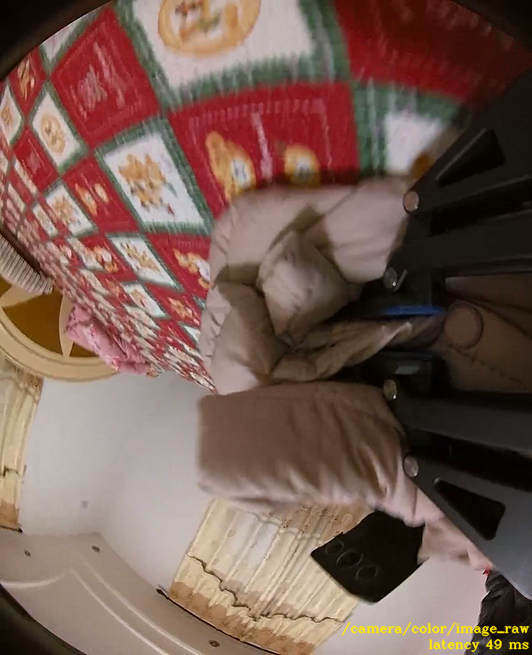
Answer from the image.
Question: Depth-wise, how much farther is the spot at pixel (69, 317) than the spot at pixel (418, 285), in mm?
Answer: 1024 millimetres

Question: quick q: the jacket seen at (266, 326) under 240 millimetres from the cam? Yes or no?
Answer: yes

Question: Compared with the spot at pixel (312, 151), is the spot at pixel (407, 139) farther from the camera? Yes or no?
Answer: no

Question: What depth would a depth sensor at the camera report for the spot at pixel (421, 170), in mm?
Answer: 72 millimetres

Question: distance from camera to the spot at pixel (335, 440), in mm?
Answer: 78 millimetres

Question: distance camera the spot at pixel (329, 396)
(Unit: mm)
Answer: 87 millimetres

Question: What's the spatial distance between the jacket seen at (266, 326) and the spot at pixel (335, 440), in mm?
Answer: 54 millimetres

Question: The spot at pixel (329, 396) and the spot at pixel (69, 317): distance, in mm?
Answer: 1621 millimetres

